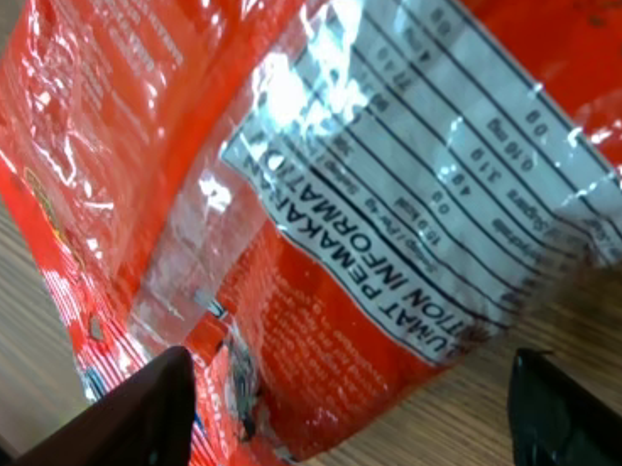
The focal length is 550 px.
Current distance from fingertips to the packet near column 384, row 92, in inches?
From the end effector fingertips to the packet near column 384, row 92 it is 2.3 in.
